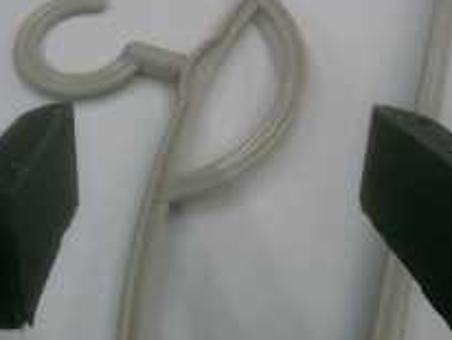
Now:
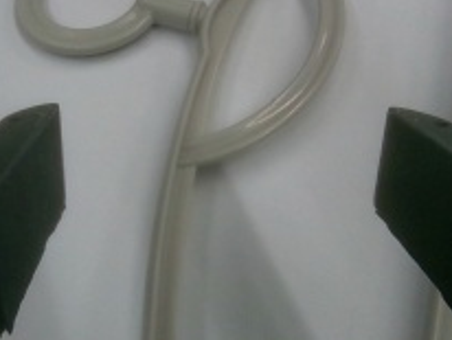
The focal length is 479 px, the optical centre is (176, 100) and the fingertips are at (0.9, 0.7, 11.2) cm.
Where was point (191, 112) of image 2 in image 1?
[168, 154]
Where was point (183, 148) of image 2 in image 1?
[158, 185]
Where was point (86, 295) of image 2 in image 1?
[64, 317]
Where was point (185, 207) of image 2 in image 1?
[158, 238]
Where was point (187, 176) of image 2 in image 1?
[161, 211]
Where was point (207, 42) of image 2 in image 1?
[185, 91]
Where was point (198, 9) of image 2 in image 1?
[178, 61]
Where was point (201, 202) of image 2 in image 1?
[172, 236]
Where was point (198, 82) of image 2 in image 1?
[175, 126]
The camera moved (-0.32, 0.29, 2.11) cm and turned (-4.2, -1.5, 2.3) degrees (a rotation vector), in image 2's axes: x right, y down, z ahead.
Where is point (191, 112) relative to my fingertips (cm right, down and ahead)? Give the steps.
In image 1: (168, 154)
Lens distortion: small
Without the rotation = (168, 154) rotated by (4.2, 1.5, -2.3) degrees = (182, 119)
Shift in x = 182 - 191 = -9 px, too small to triangulate
Depth by eye ~ 16.9 cm
Right of the camera = (x - centre x) * depth / focal length = (191 - 176) * 16.9 / 479 = 0.5 cm
Down from the camera = (y - centre y) * depth / focal length = (112 - 100) * 16.9 / 479 = 0.4 cm
From the fingertips = (right, down, depth) - fingertips = (0.5, 0.4, 16.9) - (0.9, 0.7, 11.2) = (-0.4, -0.3, 5.7) cm
Would closing now pinch that exact spot? no
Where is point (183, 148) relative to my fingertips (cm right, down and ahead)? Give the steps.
In image 1: (158, 185)
Lens distortion: small, but the shift is too small to rely on once the turn is undone
Depth by eye ~ 16.0 cm
Right of the camera = (x - centre x) * depth / focal length = (183 - 176) * 16.0 / 479 = 0.2 cm
Down from the camera = (y - centre y) * depth / focal length = (148 - 100) * 16.0 / 479 = 1.6 cm
From the fingertips = (right, down, depth) - fingertips = (0.2, 1.6, 16.0) - (0.9, 0.7, 11.2) = (-0.7, 0.9, 4.8) cm
Would closing now pinch that exact spot? no
